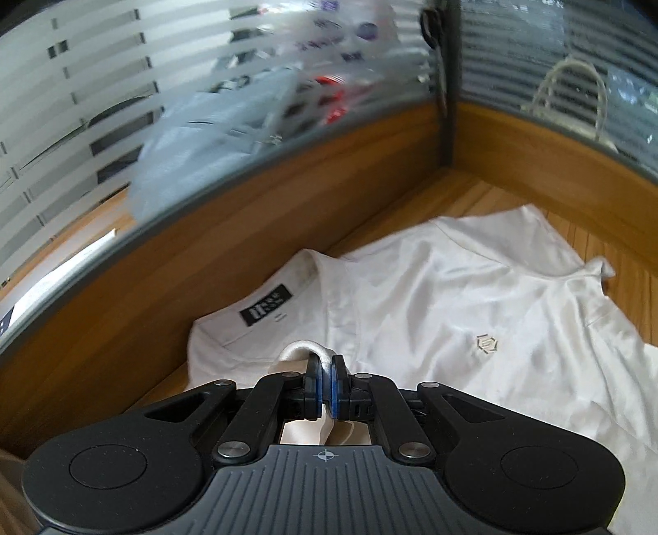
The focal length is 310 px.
<question>How far back from the lens is the collar label near column 265, row 310?</question>
<answer>299 mm</answer>
<question>For the log: distance between the collar label near column 265, row 310 and point column 397, row 436?</question>
<answer>248 mm</answer>
<question>How far from the camera would you say point column 249, row 147 is?</question>
<answer>245 mm</answer>
<question>Find the real distance, not the image one, between point column 117, row 323 and point column 249, row 147.</question>
<answer>188 mm</answer>
<question>Please give distance of point column 219, row 345 from point column 215, row 250.</question>
<answer>88 mm</answer>
